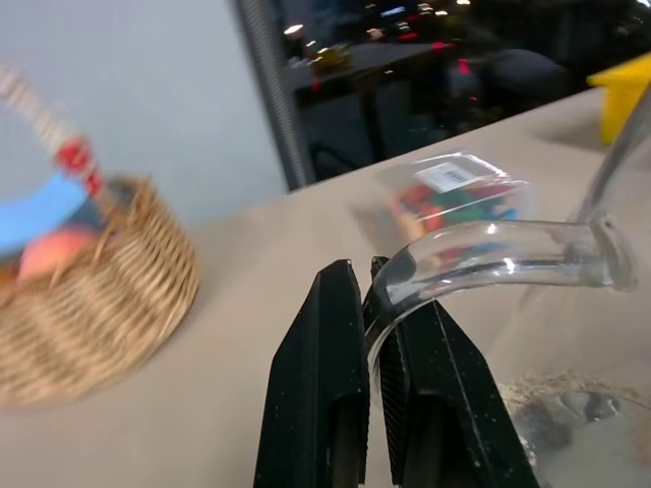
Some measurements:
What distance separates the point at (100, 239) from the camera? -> ~10.8 inches.
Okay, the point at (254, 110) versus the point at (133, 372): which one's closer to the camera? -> The point at (133, 372).
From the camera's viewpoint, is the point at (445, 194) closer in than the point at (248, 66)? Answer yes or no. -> Yes.
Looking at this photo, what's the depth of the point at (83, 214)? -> ~12.1 inches.
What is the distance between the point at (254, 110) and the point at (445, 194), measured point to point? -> ~18.0 inches.
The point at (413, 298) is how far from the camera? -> ~2.8 inches.
